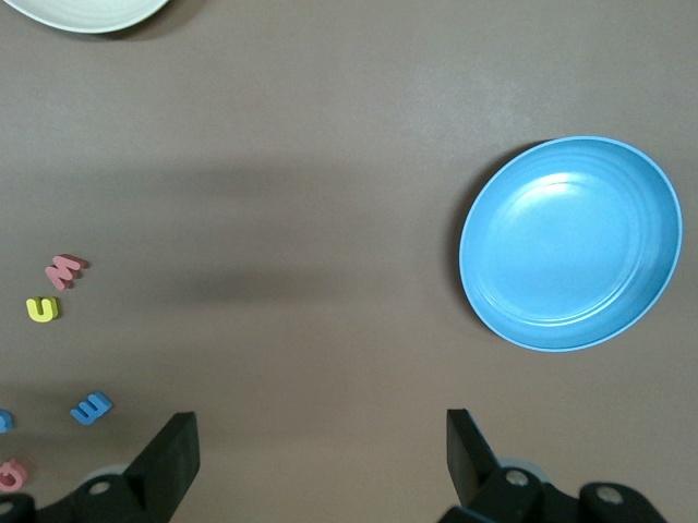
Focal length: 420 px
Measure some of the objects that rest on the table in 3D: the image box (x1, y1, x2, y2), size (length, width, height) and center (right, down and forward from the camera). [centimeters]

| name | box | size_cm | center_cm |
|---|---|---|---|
| blue plate | [459, 136, 682, 352] | [19.0, 19.0, 2.3] | [19.8, -1.3, 38.6] |

